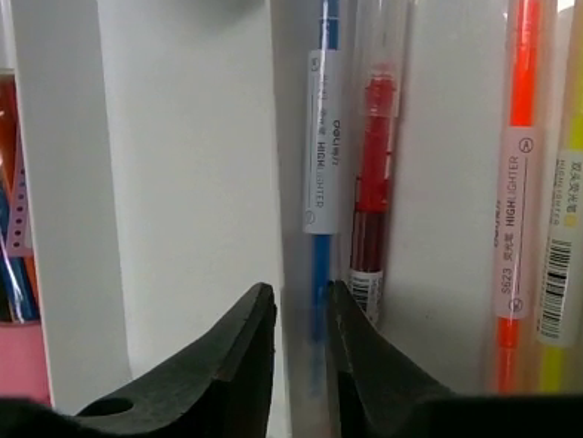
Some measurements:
If a scanner read the photo column by column starting from the right, which would it reach first: the blue pen near (325,125) or the orange highlighter near (521,125)?
1: the blue pen 2: the orange highlighter
2: the orange highlighter
If the yellow highlighter near (577,125) were pushed directly toward the centre of the photo, which way would it move in the image, left or right?
1: right 2: left
2: left
Sideways bump of the orange highlighter near (521,125) with the gripper: leading edge is left or right, camera view?
1: left 2: right
2: right
If a tool sweeps the red pen near (373,141) rightward in the camera image, does the red pen near (373,141) get closer to the yellow highlighter near (577,125)?
1: no 2: yes
2: yes
